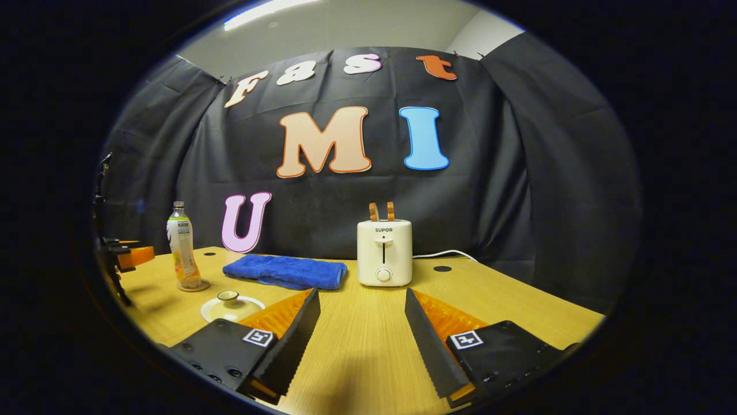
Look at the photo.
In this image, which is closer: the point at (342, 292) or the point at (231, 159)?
the point at (342, 292)
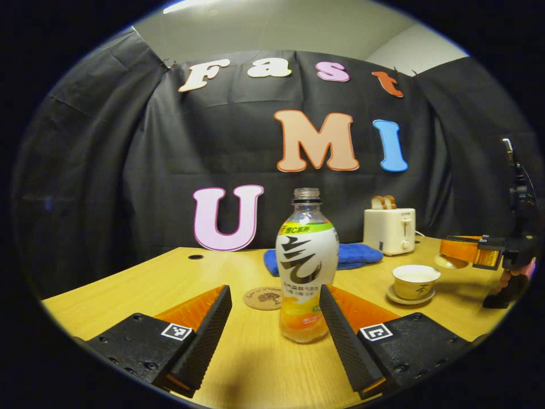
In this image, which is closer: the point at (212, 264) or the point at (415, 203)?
the point at (212, 264)
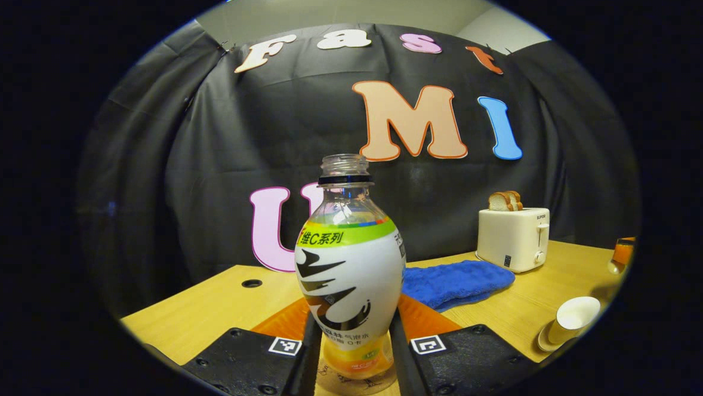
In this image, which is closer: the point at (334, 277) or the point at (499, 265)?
the point at (334, 277)
